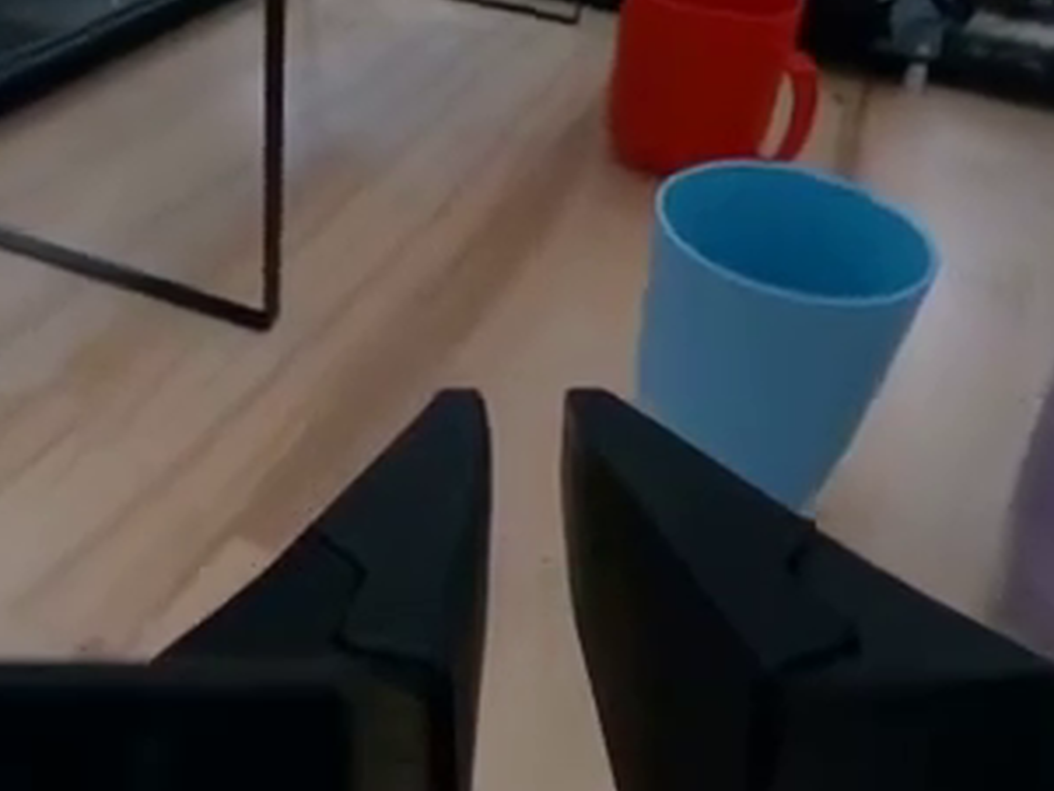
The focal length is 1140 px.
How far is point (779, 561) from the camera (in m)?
0.07
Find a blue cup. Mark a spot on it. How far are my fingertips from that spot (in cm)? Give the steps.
Where the fingertips would meet: at (537, 454), depth ~ 11.0 cm
Blue cup: at (740, 369), depth ~ 30.2 cm
Forward = object depth - fingertip depth = 30.2 - 11.0 = 19.2 cm
Right of the fingertips ~ 7.2 cm
Down from the fingertips ~ 1.1 cm
Distance = sqrt(forward**2 + right**2 + down**2) = sqrt(19.2**2 + 7.2**2 + 1.1**2) = 20.5 cm
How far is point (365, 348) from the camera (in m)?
0.42
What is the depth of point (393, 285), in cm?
45.5
